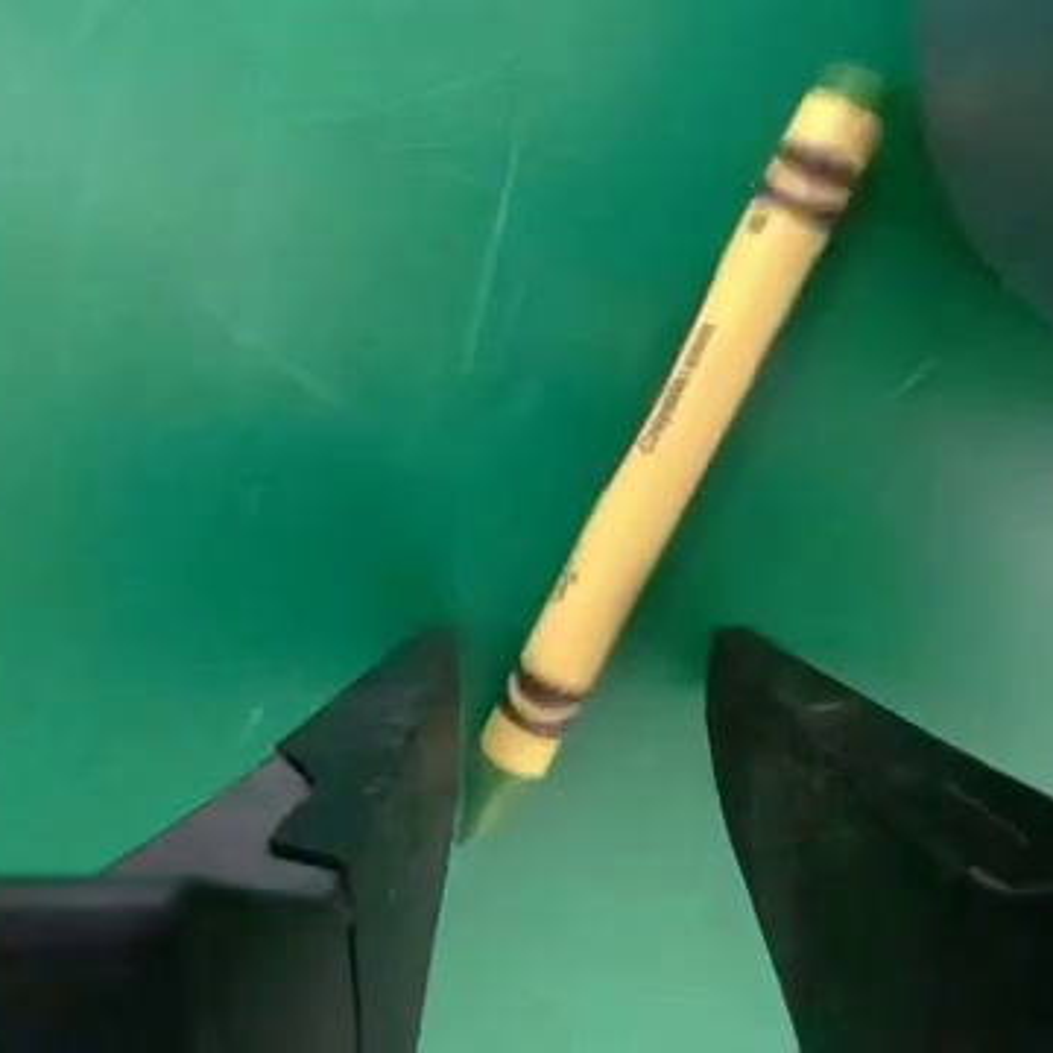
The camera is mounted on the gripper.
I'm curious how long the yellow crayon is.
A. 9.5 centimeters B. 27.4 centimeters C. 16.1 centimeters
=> A.
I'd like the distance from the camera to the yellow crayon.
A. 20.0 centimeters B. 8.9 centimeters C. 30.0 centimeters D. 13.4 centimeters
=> B.
